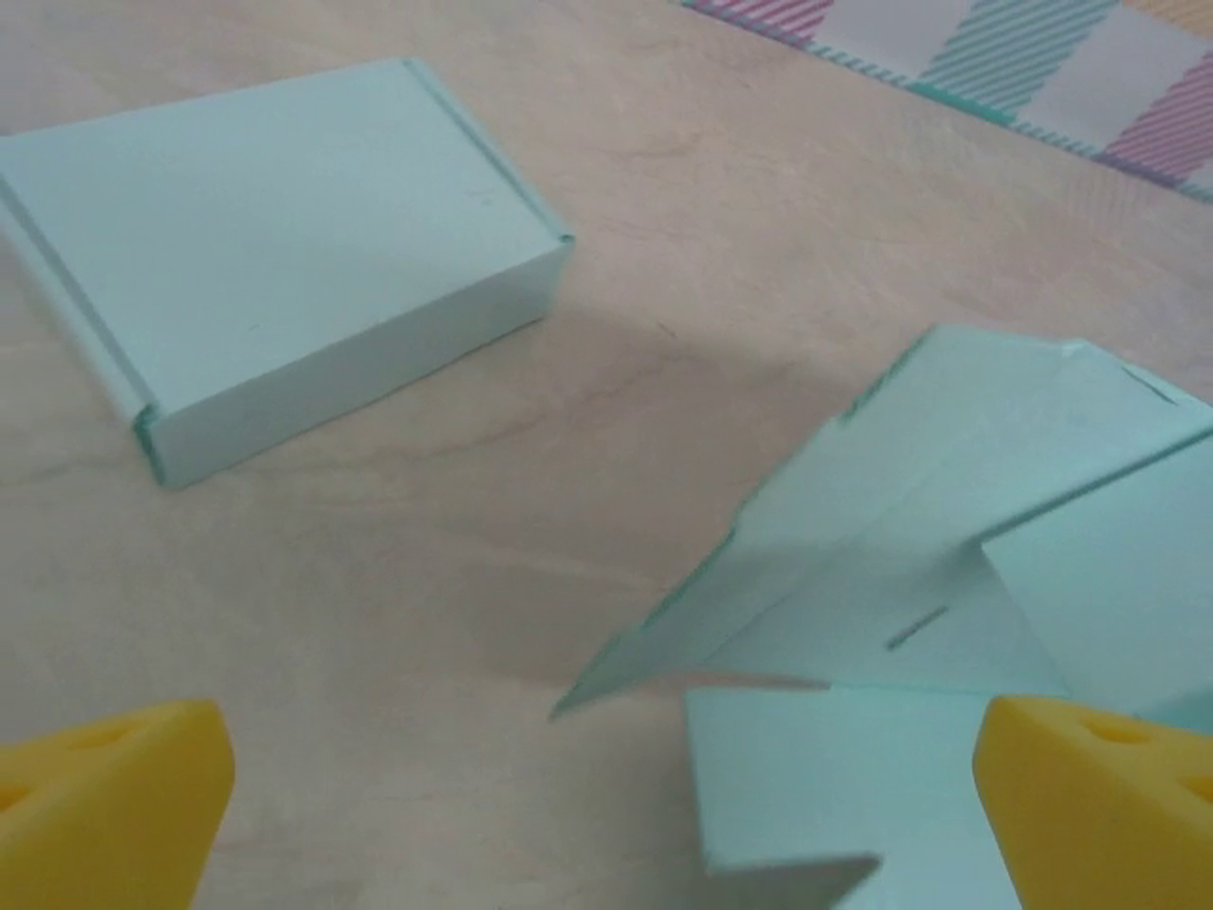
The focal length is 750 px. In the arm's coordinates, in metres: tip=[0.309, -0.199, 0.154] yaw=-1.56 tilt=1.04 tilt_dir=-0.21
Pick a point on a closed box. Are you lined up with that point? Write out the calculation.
Closed box: at (285, 256)
Spot straight below the gripper: (424, 831)
Gap right in the picture ≈ -0.066 m
Gap up in the picture ≈ 0.150 m
Picture right, in the arm's axes = (cos(yaw), sin(yaw)) = (cos(-1.56), sin(-1.56)) = (0.011, -1.000)
Picture up, in the arm's axes = (-sin(yaw), cos(yaw)) = (1.000, 0.011)
Move = gap right × picture right + gap up × picture up = -0.066 × (0.011, -1.000) + 0.150 × (1.000, 0.011) = (0.149, 0.068) m
Target = tip + move = (0.309, -0.199) + (0.149, 0.068) = (0.458, -0.131) m
Length of the move = √(0.149² + 0.068²) = 0.164 m
Lined up (within 0.02 m)? 0.164 ≥ 0.02, so no
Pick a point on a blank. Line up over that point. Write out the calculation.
Blank: at (948, 550)
Spot straight below the gripper: (424, 831)
Gap right in the picture ≈ 0.076 m
Gap up in the picture ≈ 0.041 m
Picture right, in the arm's axes = (cos(yaw), sin(yaw)) = (cos(-1.56), sin(-1.56)) = (0.011, -1.000)
Picture up, in the arm's axes = (-sin(yaw), cos(yaw)) = (1.000, 0.011)
Move = gap right × picture right + gap up × picture up = 0.076 × (0.011, -1.000) + 0.041 × (1.000, 0.011) = (0.042, -0.076) m
Target = tip + move = (0.309, -0.199) + (0.042, -0.076) = (0.351, -0.275) m
Length of the move = √(0.042² + (-0.076)²) = 0.087 m
Lined up before moving (within 0.02 m)? 0.087 ≥ 0.02, so no
